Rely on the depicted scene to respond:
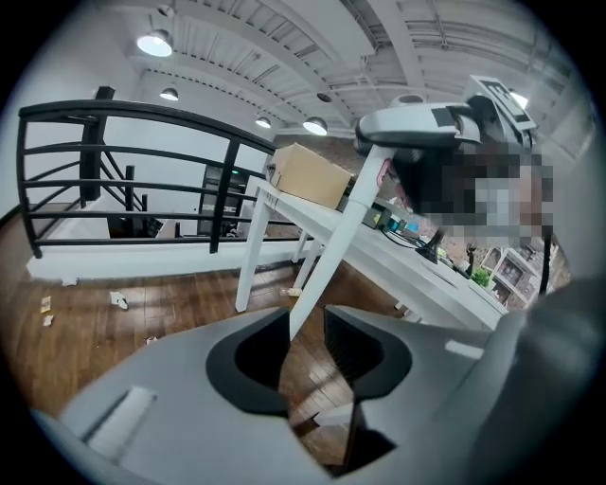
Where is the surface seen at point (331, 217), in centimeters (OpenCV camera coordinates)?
(6.4, -4.8, 31.5)

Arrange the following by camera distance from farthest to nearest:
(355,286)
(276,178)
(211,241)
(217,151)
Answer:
1. (217,151)
2. (355,286)
3. (211,241)
4. (276,178)

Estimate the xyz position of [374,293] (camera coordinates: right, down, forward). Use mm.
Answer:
(851, 653, 1547)

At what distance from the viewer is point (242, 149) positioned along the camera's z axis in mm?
4988

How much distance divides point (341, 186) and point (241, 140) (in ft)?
2.283

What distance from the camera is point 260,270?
1.212m

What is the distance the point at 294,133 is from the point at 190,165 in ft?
13.140

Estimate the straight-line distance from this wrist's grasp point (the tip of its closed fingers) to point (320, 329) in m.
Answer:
0.964

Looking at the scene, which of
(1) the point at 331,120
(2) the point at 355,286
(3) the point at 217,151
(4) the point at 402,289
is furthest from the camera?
(3) the point at 217,151

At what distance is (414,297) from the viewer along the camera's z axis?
0.212m

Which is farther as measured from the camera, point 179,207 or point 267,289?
point 179,207

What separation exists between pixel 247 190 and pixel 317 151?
152.46 inches

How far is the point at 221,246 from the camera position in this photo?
1068mm

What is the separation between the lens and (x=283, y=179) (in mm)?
377

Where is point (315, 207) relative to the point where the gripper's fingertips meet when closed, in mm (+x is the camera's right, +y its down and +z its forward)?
(23, -131, 244)

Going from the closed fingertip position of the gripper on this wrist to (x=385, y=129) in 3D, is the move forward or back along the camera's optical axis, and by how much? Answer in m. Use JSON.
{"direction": "back", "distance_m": 0.025}

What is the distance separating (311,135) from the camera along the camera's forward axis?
417.9 centimetres

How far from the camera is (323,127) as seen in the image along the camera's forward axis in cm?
232.7

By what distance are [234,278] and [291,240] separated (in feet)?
2.429

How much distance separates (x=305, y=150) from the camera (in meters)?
0.355

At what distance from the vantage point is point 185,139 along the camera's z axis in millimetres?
3421

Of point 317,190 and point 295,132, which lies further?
point 295,132

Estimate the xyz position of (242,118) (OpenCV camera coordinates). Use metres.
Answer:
(-2.295, -4.562, 4.242)

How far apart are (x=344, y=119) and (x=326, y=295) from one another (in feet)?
12.977

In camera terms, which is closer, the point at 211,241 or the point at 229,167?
the point at 229,167

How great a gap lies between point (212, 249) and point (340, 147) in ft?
13.123

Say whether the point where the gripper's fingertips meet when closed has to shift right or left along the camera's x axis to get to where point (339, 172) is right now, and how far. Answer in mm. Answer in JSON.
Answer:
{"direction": "right", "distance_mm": 107}
